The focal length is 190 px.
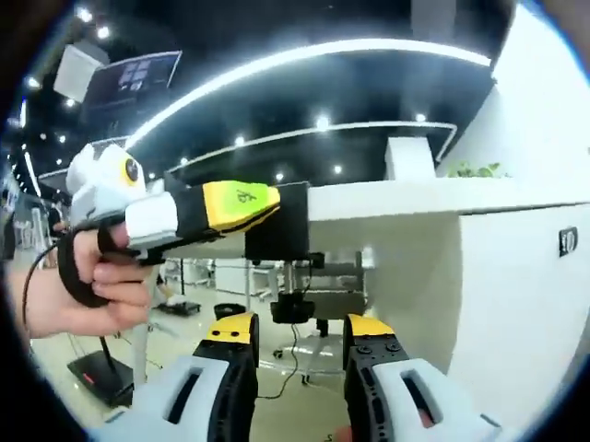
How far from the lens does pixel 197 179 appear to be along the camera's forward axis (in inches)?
183.24

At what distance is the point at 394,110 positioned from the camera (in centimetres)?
257.7

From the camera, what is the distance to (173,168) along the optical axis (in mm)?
4048

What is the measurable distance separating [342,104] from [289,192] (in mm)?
3169

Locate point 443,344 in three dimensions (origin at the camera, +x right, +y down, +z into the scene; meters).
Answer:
(0.120, 0.106, 0.109)

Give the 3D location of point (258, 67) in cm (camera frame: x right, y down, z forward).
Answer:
(-49.3, -167.3, 157.8)

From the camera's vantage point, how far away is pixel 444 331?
0.374 ft

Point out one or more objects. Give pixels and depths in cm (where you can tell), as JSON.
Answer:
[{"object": "white panel", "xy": [516, 304]}, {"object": "black clamp fixture", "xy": [282, 224], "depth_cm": 13.2}, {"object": "white desk", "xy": [415, 198], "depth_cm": 11.3}]

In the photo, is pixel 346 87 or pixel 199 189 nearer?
pixel 199 189

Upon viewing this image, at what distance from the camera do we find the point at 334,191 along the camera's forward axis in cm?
12.9

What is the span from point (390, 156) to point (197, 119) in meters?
3.46

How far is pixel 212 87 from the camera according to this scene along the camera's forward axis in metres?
1.74

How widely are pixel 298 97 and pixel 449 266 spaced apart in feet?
10.13

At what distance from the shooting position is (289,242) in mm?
129

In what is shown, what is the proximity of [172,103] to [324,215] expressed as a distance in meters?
2.98

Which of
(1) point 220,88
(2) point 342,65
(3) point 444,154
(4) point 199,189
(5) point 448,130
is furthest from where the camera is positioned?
(3) point 444,154

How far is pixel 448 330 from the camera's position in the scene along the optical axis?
0.11 meters
